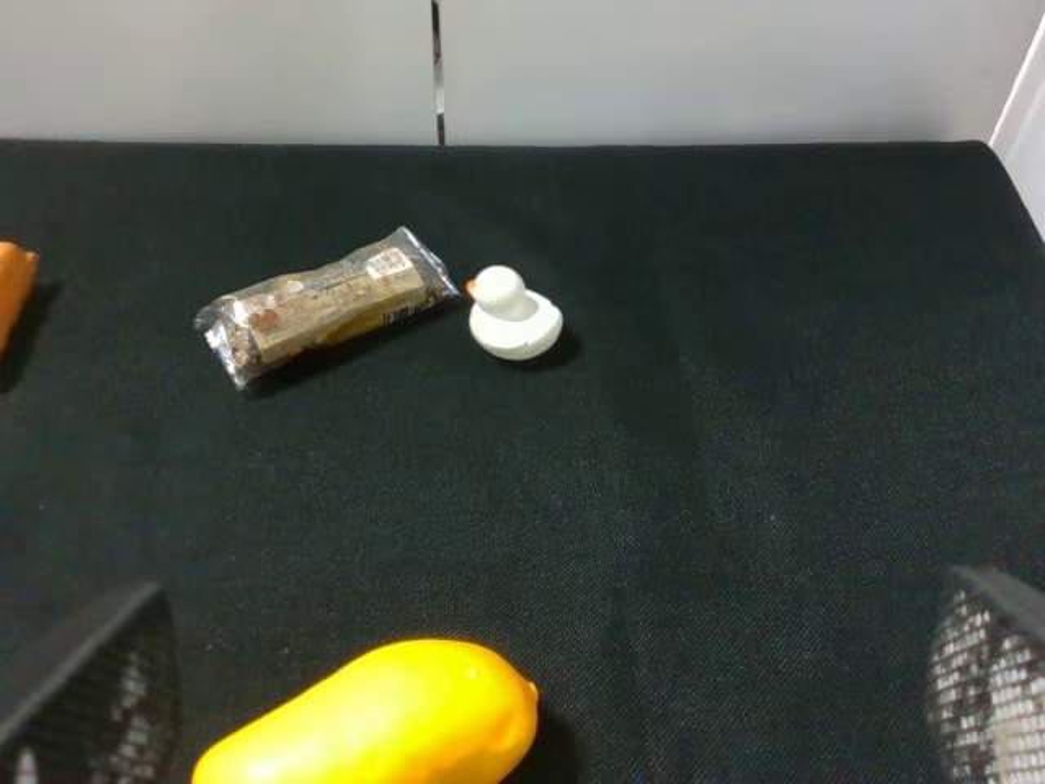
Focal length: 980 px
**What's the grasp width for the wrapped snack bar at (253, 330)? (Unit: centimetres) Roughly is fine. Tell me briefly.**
My estimate is 4 cm.

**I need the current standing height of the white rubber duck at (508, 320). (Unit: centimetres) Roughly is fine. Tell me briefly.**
I'd say 5 cm.

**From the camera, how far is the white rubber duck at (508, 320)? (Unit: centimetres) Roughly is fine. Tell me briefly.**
Roughly 52 cm.

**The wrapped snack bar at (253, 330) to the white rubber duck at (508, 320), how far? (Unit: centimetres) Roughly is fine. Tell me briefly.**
My estimate is 13 cm.

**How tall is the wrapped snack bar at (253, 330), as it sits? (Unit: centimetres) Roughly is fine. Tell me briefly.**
Its top is 4 cm up.

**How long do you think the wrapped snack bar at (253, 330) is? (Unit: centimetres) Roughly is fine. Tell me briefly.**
Roughly 13 cm.

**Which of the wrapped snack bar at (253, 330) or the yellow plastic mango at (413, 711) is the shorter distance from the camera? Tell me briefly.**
The nearer one is the yellow plastic mango.

